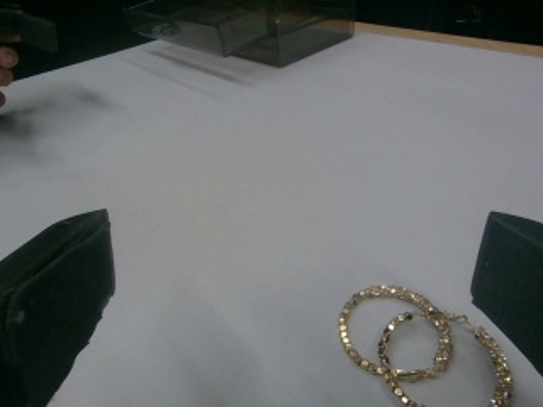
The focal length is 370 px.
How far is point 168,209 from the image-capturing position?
0.233 metres

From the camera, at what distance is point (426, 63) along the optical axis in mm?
386

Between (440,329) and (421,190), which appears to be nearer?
(440,329)

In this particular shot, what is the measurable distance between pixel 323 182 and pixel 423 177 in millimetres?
62

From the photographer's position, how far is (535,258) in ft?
0.247

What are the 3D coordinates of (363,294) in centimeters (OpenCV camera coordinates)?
(4.2, 4.1, 17.0)

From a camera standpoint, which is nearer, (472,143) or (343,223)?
(343,223)

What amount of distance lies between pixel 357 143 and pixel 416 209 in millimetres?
81

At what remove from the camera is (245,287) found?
0.179 m

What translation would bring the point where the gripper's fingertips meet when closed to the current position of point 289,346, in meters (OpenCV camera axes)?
(0.004, 0.053, 0.041)

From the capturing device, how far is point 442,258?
18.4 cm

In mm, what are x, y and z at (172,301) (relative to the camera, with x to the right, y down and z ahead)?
(-48, 47, 177)

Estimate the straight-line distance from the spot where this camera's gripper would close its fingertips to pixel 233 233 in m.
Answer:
0.102

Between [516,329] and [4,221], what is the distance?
280 millimetres

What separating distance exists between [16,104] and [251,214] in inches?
14.28

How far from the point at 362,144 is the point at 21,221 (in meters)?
0.242

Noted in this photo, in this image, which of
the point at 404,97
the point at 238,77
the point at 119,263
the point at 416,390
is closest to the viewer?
the point at 416,390

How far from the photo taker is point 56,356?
64mm

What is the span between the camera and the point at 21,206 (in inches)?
9.83

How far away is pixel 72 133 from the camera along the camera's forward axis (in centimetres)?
33.5

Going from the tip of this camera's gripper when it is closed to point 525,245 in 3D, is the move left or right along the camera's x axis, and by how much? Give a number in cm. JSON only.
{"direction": "right", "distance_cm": 4.8}

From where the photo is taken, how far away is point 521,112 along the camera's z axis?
289mm

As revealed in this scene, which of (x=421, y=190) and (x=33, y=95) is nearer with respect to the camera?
(x=421, y=190)

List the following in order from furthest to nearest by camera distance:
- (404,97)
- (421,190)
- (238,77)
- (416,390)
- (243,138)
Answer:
(238,77), (404,97), (243,138), (421,190), (416,390)

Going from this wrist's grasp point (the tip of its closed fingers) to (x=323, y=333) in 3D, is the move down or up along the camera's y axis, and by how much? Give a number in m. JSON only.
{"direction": "down", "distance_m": 0.048}

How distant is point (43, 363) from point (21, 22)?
1.207ft

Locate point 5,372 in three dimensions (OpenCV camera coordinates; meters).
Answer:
(-0.041, 0.026, 0.055)
